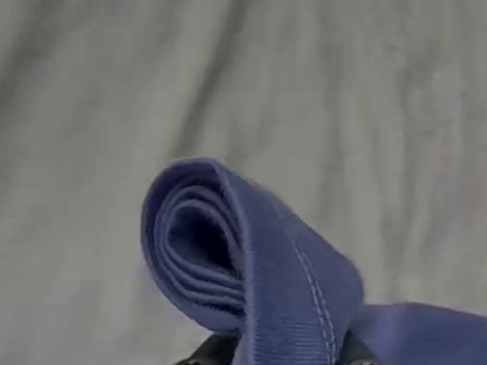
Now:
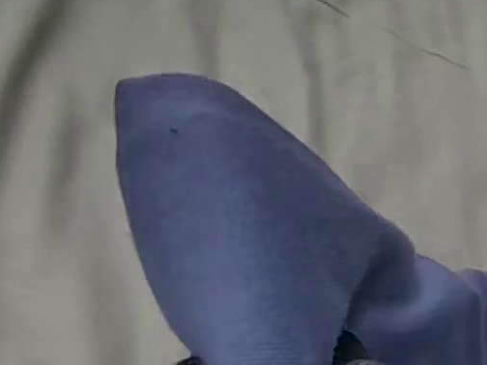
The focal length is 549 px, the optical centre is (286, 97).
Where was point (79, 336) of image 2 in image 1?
hidden
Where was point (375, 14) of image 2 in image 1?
[453, 79]
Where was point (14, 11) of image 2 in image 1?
[193, 49]
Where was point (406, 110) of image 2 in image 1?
[470, 164]
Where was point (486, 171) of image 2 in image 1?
out of view
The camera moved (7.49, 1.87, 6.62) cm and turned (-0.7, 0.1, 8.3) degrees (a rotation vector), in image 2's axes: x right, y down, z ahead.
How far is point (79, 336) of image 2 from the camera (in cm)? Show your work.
Match in image 1: hidden, so can't triangulate
Estimated depth ≈ 19.3 cm
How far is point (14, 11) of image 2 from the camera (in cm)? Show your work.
Match in image 1: (193, 49)
Lens distortion: too large to triangulate
Estimated depth ≈ 24.7 cm
